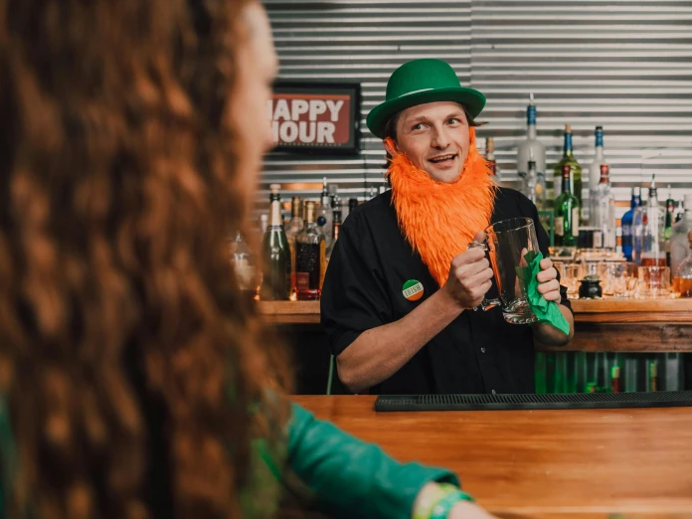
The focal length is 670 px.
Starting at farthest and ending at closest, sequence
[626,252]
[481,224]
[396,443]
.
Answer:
[626,252] > [481,224] > [396,443]

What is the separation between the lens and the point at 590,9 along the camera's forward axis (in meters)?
3.13

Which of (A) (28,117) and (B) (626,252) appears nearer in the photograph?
(A) (28,117)

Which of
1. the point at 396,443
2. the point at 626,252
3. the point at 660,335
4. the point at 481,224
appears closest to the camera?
the point at 396,443

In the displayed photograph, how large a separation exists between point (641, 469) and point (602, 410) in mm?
342

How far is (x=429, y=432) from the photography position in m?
1.12

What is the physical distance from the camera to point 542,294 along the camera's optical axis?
4.77 ft

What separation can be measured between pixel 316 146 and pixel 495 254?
1833mm

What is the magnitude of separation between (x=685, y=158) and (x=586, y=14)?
820mm

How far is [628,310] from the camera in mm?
2430

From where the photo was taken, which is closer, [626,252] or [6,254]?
[6,254]

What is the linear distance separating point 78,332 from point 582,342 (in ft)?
7.37

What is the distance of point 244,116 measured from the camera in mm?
571

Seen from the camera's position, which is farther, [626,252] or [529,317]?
[626,252]

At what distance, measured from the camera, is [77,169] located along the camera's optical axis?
490 mm

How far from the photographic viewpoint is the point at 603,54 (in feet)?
10.3

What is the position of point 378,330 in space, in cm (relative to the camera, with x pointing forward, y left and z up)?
(177, -9, -19)

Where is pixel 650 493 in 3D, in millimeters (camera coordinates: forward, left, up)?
(831, -377, -290)

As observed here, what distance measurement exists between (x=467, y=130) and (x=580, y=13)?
1514mm

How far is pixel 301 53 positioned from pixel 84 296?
2.90 m

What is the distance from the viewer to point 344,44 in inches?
126

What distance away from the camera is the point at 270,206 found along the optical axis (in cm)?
288

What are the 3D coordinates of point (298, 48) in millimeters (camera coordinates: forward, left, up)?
(3205, 227, 1014)
